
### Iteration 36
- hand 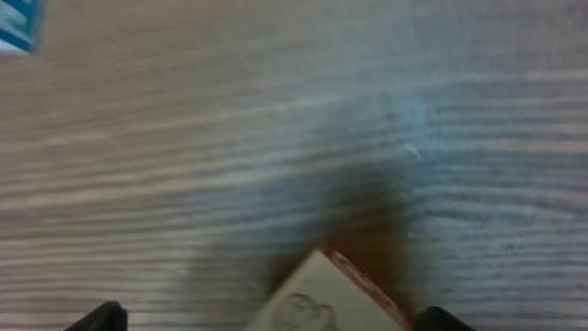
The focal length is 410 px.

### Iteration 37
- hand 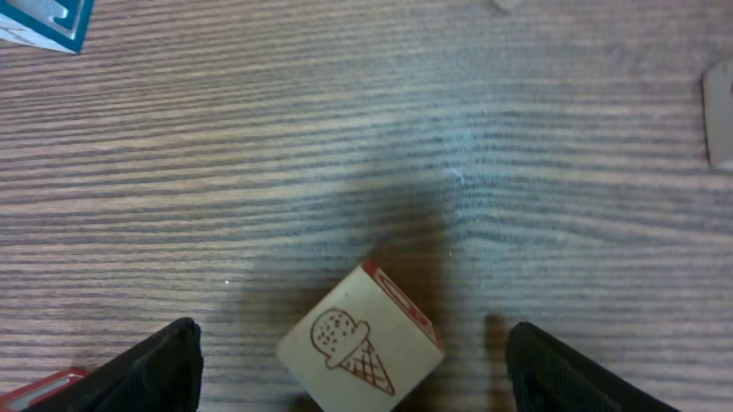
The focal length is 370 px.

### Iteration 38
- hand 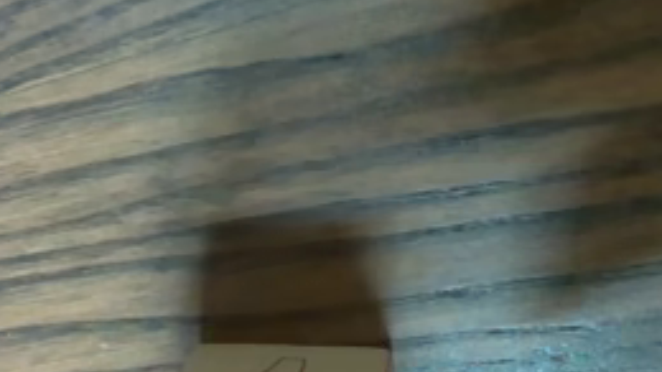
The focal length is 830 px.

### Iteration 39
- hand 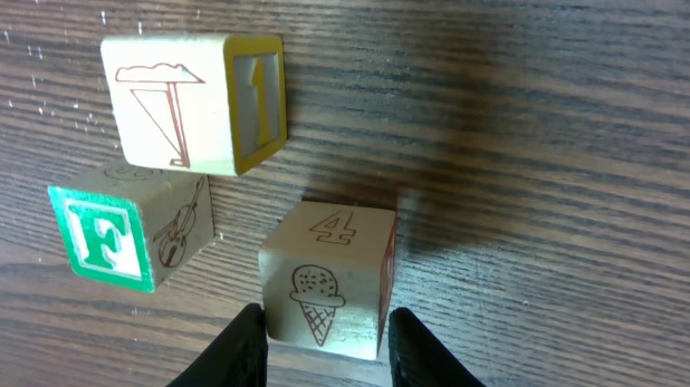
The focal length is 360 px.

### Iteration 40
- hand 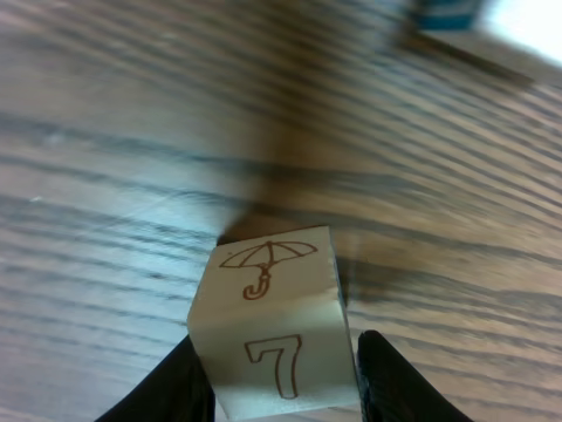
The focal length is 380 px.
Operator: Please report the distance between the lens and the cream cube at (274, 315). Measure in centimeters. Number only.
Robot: 7.4
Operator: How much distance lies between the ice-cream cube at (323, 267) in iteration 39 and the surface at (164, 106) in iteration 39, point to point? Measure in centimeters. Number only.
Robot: 5.0
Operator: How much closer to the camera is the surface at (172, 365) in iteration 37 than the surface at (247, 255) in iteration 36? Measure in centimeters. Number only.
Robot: 5.2
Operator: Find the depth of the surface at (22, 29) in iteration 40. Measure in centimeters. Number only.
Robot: 8.0
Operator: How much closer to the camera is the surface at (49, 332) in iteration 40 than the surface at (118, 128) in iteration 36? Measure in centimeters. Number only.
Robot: 2.6
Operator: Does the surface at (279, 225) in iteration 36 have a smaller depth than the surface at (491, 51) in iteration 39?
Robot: no
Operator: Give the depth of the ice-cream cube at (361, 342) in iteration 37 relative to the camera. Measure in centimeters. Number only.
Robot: 8.6
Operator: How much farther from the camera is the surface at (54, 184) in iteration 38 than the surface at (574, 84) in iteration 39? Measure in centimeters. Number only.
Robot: 3.9
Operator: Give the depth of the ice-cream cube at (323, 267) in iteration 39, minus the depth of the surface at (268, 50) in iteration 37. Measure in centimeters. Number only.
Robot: -4.4
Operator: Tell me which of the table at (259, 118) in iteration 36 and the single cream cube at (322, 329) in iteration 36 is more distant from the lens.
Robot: table
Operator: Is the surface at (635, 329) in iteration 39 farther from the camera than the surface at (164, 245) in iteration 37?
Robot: no
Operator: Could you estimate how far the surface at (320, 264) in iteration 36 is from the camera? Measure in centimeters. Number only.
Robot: 9.5
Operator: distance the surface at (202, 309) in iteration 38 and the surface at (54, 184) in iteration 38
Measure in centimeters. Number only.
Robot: 2.9
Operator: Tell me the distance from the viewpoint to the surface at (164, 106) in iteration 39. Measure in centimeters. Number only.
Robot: 7.7
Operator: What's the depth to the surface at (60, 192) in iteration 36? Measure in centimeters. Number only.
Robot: 14.2
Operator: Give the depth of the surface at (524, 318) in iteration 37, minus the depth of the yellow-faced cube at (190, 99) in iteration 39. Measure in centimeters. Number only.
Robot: 3.6
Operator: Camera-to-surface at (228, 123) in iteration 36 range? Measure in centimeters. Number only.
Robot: 13.5
